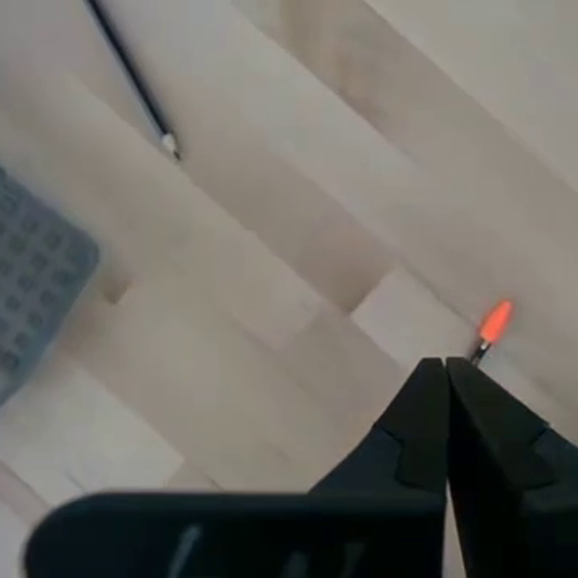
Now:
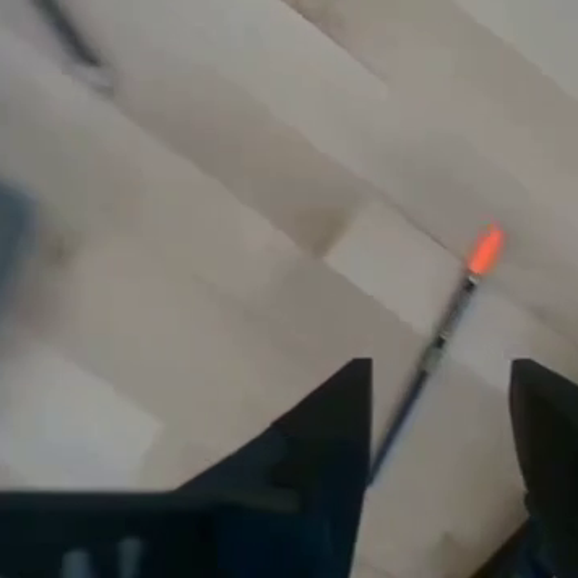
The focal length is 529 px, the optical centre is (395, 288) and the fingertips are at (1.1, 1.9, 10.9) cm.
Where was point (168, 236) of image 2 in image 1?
[212, 285]
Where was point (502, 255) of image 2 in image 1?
[510, 326]
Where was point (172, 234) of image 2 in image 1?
[216, 284]
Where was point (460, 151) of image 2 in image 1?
[478, 231]
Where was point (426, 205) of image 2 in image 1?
[445, 276]
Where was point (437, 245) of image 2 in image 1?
[452, 313]
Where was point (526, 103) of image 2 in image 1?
[537, 194]
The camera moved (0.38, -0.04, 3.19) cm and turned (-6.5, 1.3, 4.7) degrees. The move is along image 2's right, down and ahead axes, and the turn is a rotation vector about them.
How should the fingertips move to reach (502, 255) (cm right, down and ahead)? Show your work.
Match in image 1: (510, 326)
Lens distortion: small
With the camera's turn undone = (510, 326) rotated by (6.5, -1.3, -4.7) degrees = (498, 257)
Parallax in x = 498 - 502 = -4 px, too small to triangulate
Depth by eye ≈ 27.6 cm
Right of the camera = (x - centre x) · depth / focal length = (502 - 395) · 27.6 / 529 = 5.6 cm
Down from the camera = (y - centre y) · depth / focal length = (255 - 288) · 27.6 / 529 = -1.7 cm
From the fingertips = (right, down, depth) - fingertips = (5.6, -1.7, 27.6) - (1.1, 1.9, 10.9) = (4.5, -3.6, 16.7) cm
Is that point where the fingertips would close? no
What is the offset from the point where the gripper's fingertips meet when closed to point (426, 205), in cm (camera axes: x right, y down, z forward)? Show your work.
Match in image 1: (445, 276)
Lens distortion: small
With the camera's turn undone = (445, 276) rotated by (6.5, -1.3, -4.7) degrees = (430, 212)
Parallax in y = 212 - 205 = 7 px, too small to triangulate
Depth by eye ≈ 27.2 cm
Right of the camera = (x - centre x) · depth / focal length = (426 - 395) · 27.2 / 529 = 1.6 cm
Down from the camera = (y - centre y) · depth / focal length = (205 - 288) · 27.2 / 529 = -4.3 cm
From the fingertips = (right, down, depth) - fingertips = (1.6, -4.3, 27.2) - (1.1, 1.9, 10.9) = (0.5, -6.2, 16.3) cm
Is that point where the fingertips would close? no
